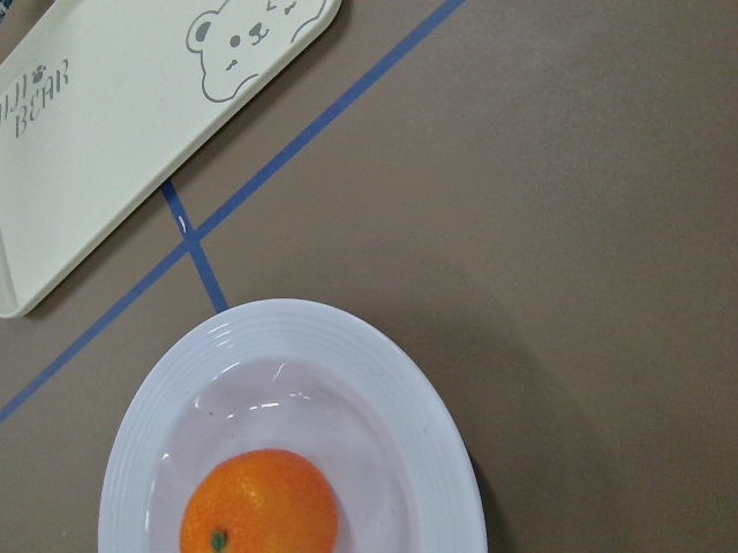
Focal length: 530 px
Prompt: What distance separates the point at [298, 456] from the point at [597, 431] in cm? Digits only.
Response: 14.5

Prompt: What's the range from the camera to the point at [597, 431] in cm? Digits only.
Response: 23.0

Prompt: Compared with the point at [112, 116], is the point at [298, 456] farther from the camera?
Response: No.

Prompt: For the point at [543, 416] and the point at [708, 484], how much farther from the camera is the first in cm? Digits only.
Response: 3.3

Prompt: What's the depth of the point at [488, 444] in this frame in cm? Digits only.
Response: 25.0

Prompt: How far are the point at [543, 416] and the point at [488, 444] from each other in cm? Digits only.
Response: 2.9

